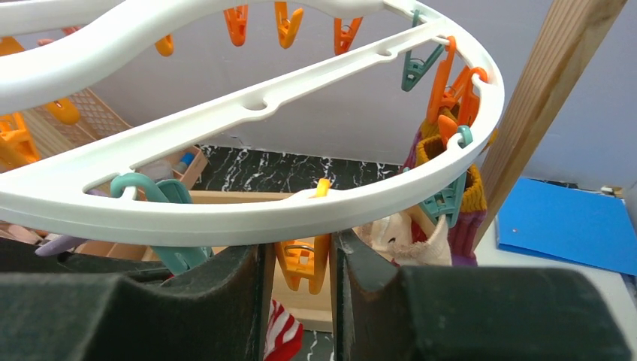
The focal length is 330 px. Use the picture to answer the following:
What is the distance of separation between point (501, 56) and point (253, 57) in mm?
432

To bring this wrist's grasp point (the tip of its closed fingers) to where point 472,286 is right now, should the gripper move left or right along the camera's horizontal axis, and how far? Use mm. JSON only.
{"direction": "right", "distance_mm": 24}

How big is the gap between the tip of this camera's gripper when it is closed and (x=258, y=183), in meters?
0.606

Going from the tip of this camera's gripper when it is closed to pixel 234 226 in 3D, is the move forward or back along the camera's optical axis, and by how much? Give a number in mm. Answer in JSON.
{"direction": "back", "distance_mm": 49}

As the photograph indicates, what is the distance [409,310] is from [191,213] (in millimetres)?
78

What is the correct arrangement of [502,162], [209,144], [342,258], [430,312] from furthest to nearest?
[209,144]
[502,162]
[342,258]
[430,312]

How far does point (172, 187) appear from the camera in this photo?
5.17 inches

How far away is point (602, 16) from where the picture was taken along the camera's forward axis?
0.183 m

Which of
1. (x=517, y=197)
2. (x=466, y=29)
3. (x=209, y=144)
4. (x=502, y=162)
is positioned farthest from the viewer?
(x=209, y=144)

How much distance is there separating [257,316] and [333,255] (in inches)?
1.17

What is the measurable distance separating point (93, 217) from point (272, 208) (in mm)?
53

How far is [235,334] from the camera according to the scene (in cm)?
6.8

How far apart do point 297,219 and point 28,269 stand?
171mm

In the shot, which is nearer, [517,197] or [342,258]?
[342,258]

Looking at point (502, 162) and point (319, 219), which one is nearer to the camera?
point (319, 219)

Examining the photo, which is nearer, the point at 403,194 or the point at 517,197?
the point at 403,194

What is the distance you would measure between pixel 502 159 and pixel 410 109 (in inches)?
13.58

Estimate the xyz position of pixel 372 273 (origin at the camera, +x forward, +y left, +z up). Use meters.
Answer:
(0.079, -0.013, -0.022)

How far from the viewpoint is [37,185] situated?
3.99 inches

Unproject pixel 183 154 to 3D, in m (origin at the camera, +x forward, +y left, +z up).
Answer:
(0.784, 0.327, 0.071)

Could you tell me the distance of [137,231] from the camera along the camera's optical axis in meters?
0.098

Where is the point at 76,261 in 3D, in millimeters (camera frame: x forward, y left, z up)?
(190, 144, -46)

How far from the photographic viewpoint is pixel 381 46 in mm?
185

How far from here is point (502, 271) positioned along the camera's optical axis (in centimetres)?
3.3

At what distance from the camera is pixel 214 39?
62.1 centimetres

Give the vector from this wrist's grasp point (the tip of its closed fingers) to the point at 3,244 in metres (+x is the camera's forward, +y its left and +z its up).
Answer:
(0.021, 0.158, -0.014)

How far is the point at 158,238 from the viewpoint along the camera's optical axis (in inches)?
3.89
